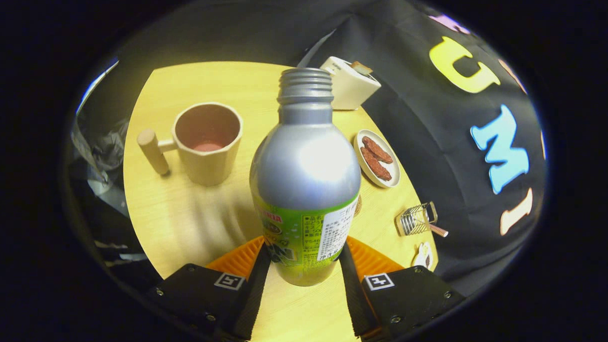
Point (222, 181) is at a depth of 0.233 m.
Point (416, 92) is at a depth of 0.492 m.
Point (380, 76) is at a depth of 0.586 m.
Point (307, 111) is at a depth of 0.072 m.
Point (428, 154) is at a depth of 0.534 m.
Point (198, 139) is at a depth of 0.217 m.
